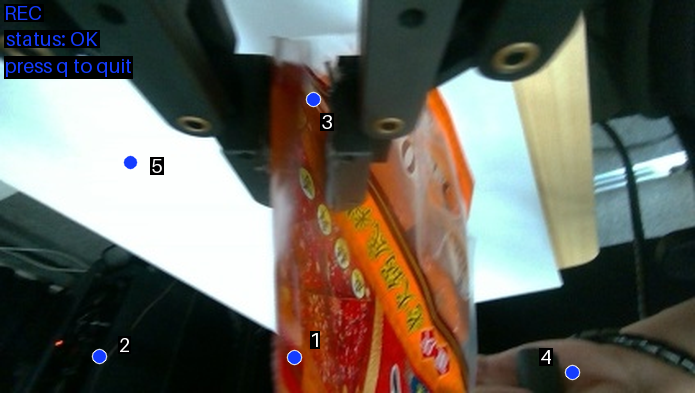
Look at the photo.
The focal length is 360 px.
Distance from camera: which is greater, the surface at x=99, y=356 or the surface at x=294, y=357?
Looks like the surface at x=99, y=356.

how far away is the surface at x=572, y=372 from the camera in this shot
22.3 cm from the camera.

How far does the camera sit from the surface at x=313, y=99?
About 8.9 cm from the camera.

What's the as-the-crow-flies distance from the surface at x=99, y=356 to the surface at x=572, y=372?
Around 157.2 cm, point to point.

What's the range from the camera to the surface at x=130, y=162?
Maybe 35.8 cm.

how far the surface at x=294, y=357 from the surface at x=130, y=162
Around 36.2 cm, point to point.

